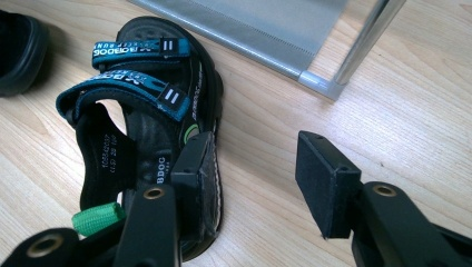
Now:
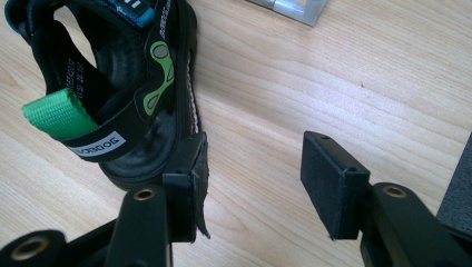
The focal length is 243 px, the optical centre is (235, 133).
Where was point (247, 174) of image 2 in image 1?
[265, 246]
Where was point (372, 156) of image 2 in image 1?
hidden
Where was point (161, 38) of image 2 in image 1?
[194, 120]
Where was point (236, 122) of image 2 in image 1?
[256, 192]
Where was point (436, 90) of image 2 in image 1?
[457, 176]
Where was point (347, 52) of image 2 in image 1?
[368, 130]
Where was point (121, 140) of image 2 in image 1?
hidden
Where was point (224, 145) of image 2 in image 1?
[243, 214]
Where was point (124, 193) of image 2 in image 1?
hidden
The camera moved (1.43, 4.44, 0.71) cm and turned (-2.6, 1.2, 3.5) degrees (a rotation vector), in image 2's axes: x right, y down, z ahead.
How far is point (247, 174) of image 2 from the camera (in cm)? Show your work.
In image 1: (265, 246)
Lens distortion: small
Corrected for the turn = (265, 246) rotated by (2.6, -1.2, -3.5) degrees = (266, 231)
Parallax in y = 231 - 174 = 57 px
Pixels from centre = 231 - 133 = 98 px
Depth = (focal length * move down - pixels from centre * move ahead) / parallax = (243 * 4.44 - 98 * 0.71) / 57 = (1078.92 - 69.58) / 57 = 1009.34 / 57 = 17.7 cm
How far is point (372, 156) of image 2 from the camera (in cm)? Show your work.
In image 1: hidden, so can't triangulate
Estimated depth ~ 16.7 cm
